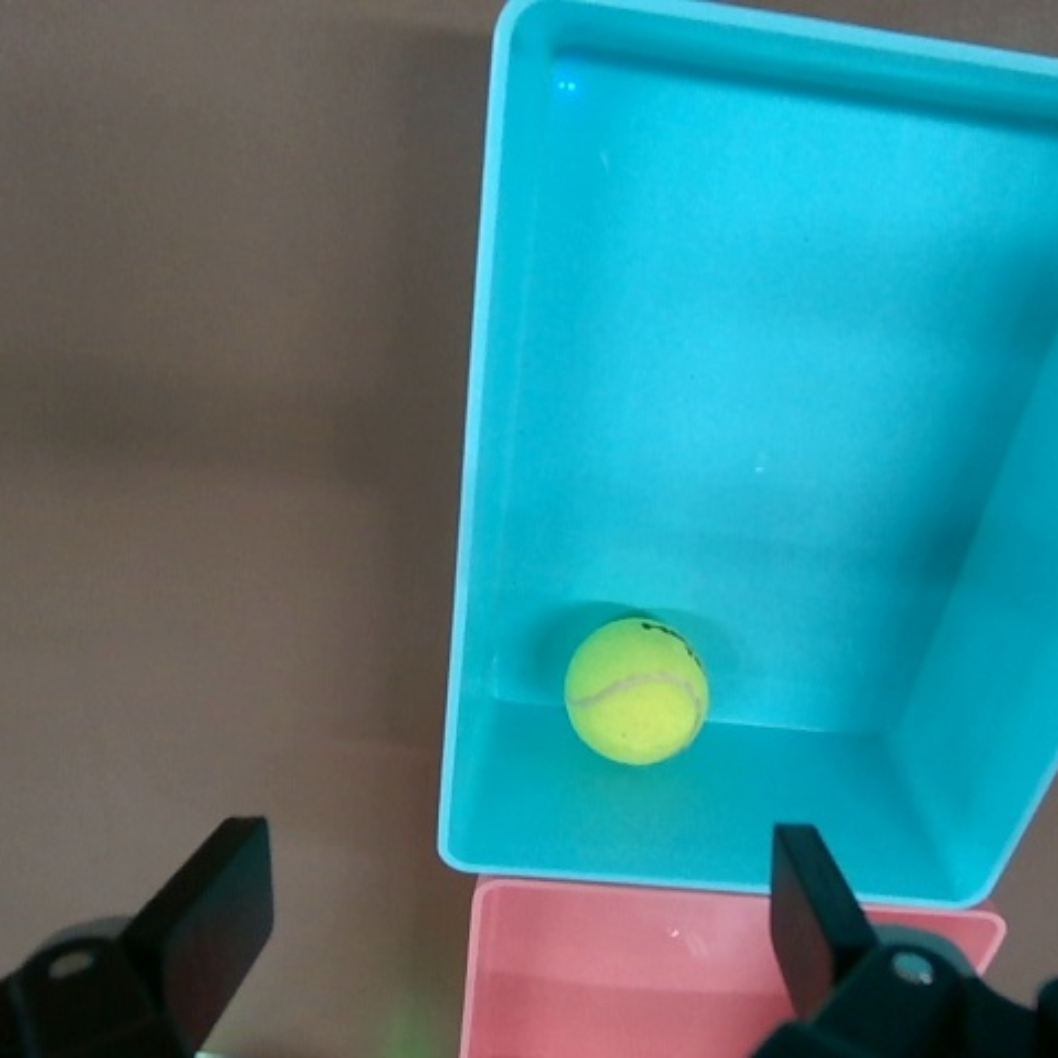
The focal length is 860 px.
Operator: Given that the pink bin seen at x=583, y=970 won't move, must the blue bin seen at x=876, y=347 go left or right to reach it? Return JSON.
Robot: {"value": "left"}
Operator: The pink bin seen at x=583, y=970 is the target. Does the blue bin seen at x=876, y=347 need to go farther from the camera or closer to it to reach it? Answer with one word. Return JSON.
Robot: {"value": "farther"}
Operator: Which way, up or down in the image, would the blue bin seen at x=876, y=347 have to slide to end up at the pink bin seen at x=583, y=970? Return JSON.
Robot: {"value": "down"}
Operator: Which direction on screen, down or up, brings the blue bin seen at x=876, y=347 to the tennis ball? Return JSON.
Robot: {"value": "down"}
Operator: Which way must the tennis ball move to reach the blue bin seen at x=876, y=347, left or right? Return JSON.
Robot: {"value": "right"}
